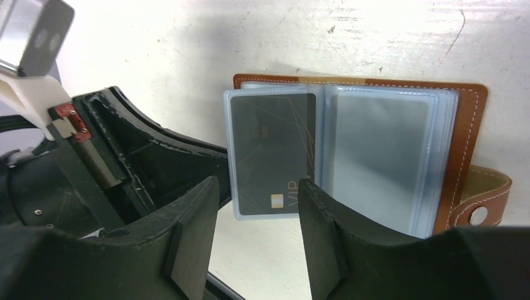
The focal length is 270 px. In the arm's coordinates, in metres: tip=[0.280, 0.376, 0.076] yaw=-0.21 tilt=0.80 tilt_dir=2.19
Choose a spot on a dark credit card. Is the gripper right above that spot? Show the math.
Dark credit card: at (273, 119)
Where the gripper would land: (294, 160)
Gap right in the image ~ -0.013 m
Gap up in the image ~ 0.027 m
Image right, in the arm's axes = (cos(yaw), sin(yaw)) = (cos(-0.21), sin(-0.21)) = (0.978, -0.208)
Image up, in the arm's axes = (-sin(yaw), cos(yaw)) = (0.208, 0.978)
Move = gap right * image right + gap up * image up = -0.013 * (0.978, -0.208) + 0.027 * (0.208, 0.978) = (-0.007, 0.029) m
Goal = tip + move = (0.280, 0.376) + (-0.007, 0.029) = (0.273, 0.405) m
Length of the move = sqrt((-0.007)**2 + 0.029**2) = 0.030 m
Lined up (within 0.02 m)? 0.030 >= 0.02, so no
